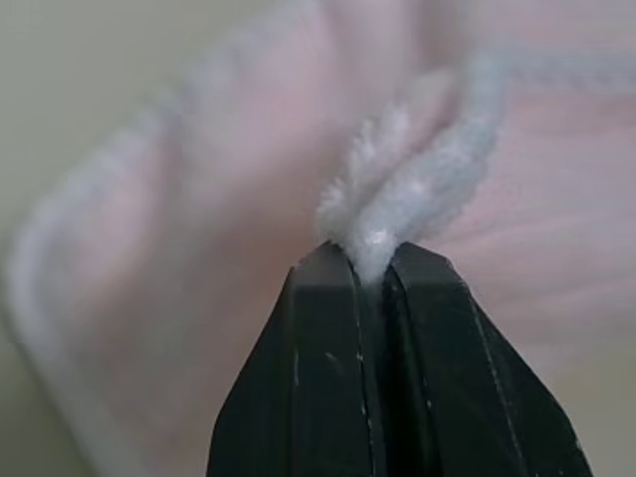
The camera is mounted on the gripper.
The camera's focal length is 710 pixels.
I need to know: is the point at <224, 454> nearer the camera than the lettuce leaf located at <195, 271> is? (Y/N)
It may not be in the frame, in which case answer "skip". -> skip
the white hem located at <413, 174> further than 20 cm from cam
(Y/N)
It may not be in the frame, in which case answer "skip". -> N
